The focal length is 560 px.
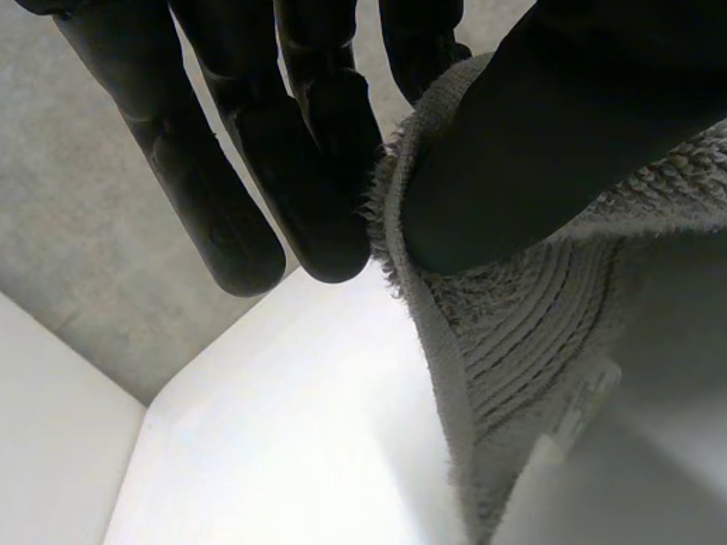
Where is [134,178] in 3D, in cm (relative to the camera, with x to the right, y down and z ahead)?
(-26.2, -10.8, 65.3)

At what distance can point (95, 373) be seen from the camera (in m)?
0.676

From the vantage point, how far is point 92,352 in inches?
27.28

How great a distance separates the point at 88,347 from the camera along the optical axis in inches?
27.17

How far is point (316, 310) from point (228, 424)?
0.465 feet

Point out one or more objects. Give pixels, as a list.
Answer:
- grey towel (507, 326)

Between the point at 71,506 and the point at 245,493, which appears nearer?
the point at 245,493

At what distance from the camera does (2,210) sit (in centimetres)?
63.5

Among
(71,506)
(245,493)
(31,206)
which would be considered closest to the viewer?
(245,493)

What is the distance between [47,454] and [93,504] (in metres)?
0.063

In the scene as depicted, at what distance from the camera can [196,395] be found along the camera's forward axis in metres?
0.604

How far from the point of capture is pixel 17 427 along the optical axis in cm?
50.9

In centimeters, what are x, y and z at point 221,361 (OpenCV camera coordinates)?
(-16.0, 10.1, 63.4)

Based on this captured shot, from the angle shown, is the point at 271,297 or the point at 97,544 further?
the point at 271,297

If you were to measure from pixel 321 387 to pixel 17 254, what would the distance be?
0.439 meters

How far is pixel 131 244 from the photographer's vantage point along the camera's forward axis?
67.2cm

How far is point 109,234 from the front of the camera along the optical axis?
66.4 cm

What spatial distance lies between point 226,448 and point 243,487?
0.073 metres
